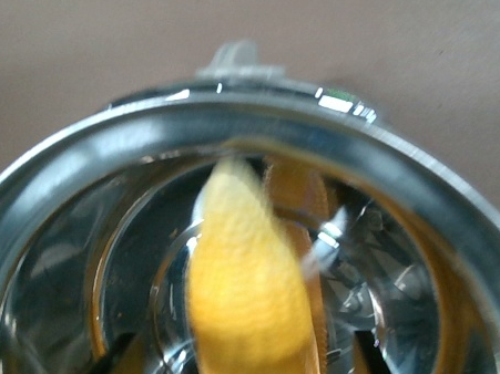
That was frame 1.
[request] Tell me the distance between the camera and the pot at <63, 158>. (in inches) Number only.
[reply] 6
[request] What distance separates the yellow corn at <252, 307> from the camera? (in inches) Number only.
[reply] 7
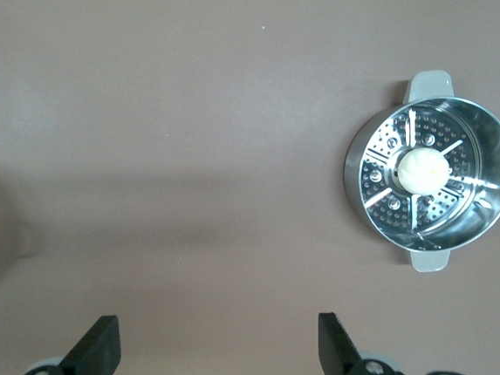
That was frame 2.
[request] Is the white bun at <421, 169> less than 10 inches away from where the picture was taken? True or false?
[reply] False.
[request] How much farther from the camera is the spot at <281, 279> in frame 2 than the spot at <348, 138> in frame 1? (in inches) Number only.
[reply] 19
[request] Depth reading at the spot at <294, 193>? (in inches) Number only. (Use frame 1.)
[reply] 7
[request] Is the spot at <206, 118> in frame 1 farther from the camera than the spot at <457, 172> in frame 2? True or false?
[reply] False.
